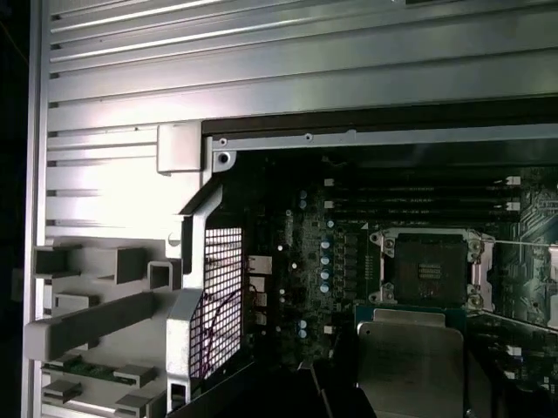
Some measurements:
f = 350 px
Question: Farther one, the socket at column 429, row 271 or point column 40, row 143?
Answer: point column 40, row 143

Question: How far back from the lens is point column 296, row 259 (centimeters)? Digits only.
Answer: 31.3

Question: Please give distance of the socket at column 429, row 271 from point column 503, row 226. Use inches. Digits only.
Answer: 2.5

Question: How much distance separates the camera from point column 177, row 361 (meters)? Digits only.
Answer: 0.193

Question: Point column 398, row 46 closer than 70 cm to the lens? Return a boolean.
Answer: True

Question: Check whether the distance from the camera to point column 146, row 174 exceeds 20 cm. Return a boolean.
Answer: True

